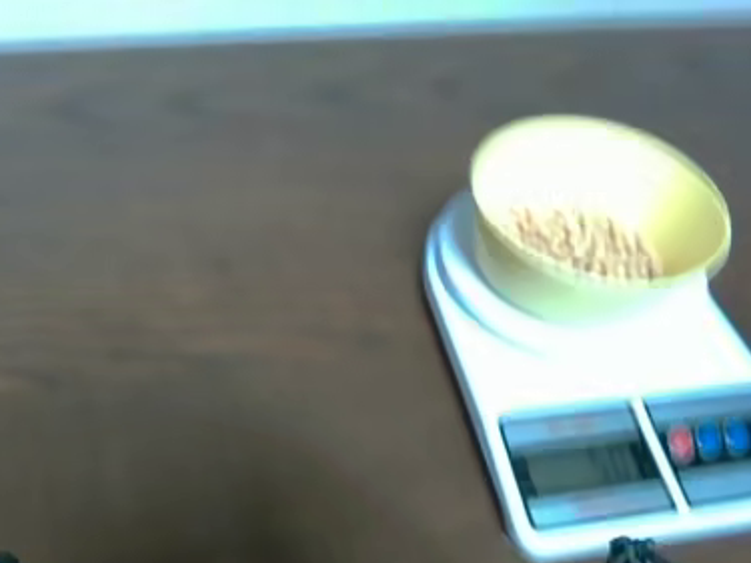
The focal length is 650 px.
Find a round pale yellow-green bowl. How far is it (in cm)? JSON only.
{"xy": [555, 161], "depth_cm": 34.3}
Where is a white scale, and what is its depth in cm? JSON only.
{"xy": [645, 447], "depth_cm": 29.2}
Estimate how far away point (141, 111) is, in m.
0.467
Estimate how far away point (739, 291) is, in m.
0.389
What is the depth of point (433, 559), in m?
0.273
